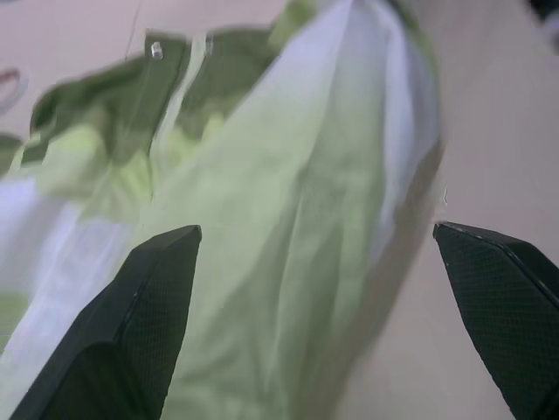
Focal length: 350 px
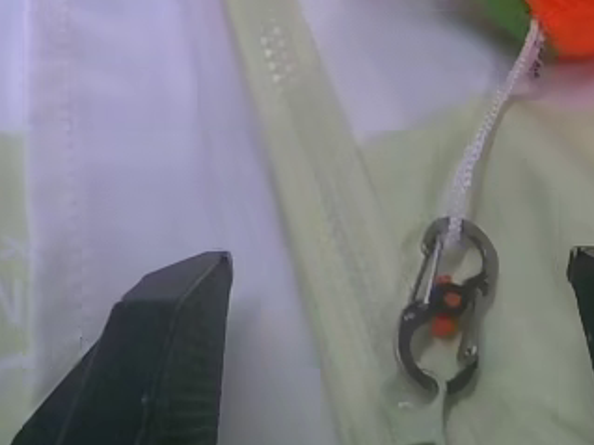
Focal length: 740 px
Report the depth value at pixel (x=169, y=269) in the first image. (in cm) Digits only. 8
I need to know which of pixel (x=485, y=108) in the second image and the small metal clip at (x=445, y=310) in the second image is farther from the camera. pixel (x=485, y=108) in the second image
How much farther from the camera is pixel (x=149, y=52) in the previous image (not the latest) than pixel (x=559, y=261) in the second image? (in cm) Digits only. 25
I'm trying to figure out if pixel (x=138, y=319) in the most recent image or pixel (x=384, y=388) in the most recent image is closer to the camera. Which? pixel (x=138, y=319) in the most recent image
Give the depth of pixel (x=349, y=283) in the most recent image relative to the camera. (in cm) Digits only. 11
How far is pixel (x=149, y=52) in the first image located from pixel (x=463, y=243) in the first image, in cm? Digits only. 37
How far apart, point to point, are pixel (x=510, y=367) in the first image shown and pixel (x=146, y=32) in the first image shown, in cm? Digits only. 48
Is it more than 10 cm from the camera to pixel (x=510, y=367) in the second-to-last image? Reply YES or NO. NO
